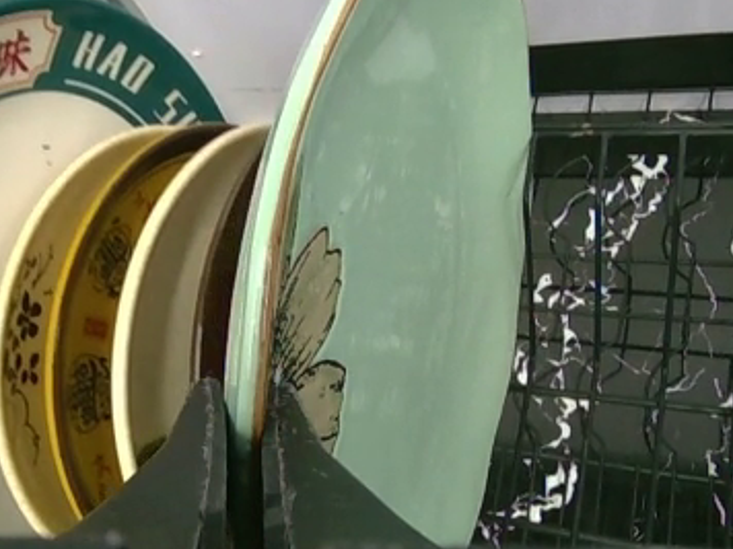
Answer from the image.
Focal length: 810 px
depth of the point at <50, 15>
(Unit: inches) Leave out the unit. 9.0
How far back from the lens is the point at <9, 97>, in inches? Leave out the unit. 9.0
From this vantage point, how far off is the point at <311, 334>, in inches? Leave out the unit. 6.7
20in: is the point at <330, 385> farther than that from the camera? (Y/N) N.
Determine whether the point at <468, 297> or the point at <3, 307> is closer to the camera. point at <3, 307>
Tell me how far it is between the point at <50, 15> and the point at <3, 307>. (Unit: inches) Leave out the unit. 3.5
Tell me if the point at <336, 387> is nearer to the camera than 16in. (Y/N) Y.
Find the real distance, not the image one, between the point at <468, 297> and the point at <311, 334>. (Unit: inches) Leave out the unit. 3.2
